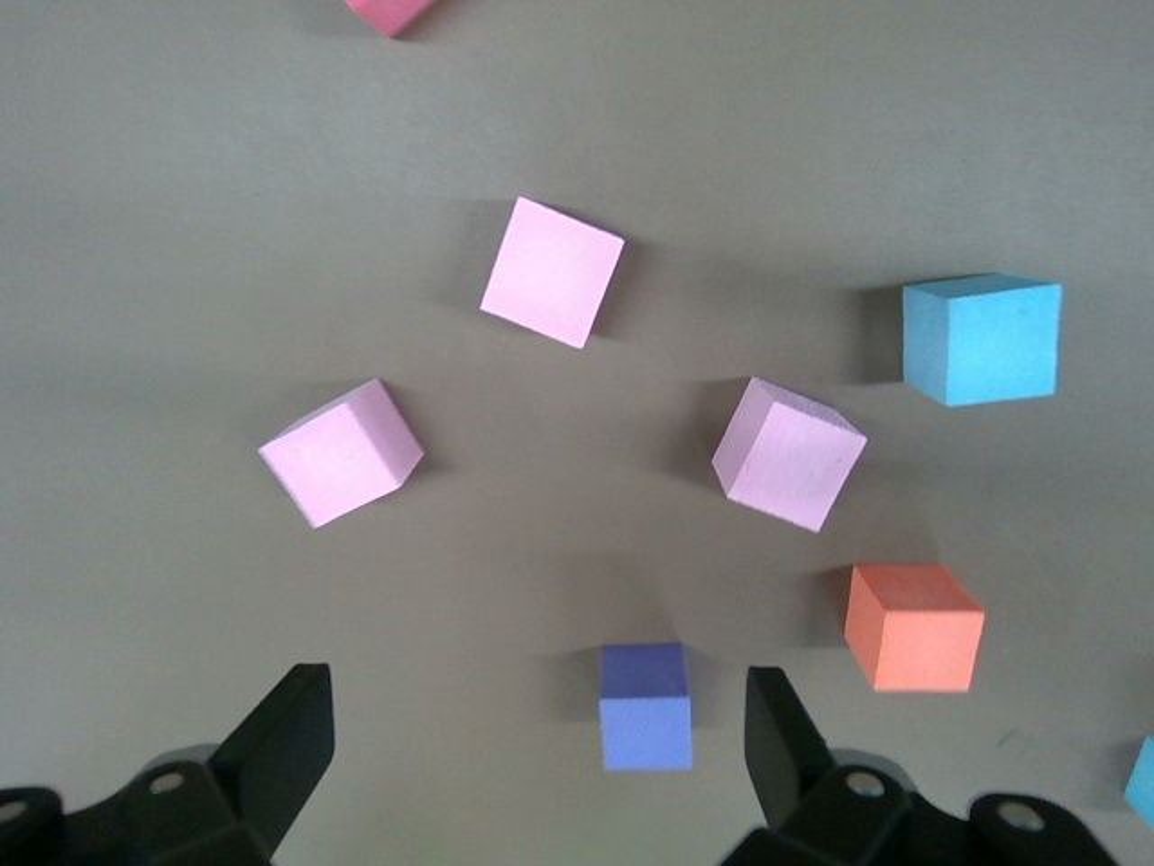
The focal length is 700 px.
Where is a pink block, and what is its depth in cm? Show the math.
Location: (347, 455)
Edge pixels: (287, 491), (403, 421)
Apparent span = √((403 - 287)² + (491 - 421)²) = 135 px
Actual span ≈ 8.1 cm
Depth = focal length × actual span / apparent span = 700 × 8.1 / 135 = 42.0 cm
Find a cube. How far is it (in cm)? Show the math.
Location: (646, 729)
Edge pixels: (643, 644), (646, 768)
Apparent span = √((646 - 643)² + (768 - 644)²) = 124 px
Actual span ≈ 8.2 cm
Depth = focal length × actual span / apparent span = 700 × 8.2 / 124 = 46.3 cm
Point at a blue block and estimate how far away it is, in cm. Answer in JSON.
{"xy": [979, 332], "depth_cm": 37.4}
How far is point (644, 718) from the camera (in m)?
0.46
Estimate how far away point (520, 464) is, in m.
0.47
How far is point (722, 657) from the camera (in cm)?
51.4
